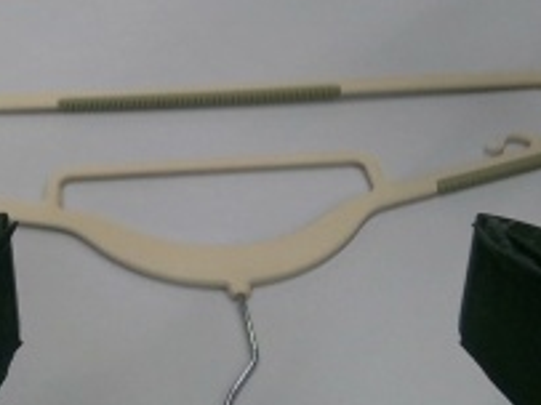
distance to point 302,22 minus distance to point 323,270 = 13.0 centimeters.
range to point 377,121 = 31.3 centimeters.
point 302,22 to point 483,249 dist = 30.2 centimeters.
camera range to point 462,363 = 22.2 centimeters.
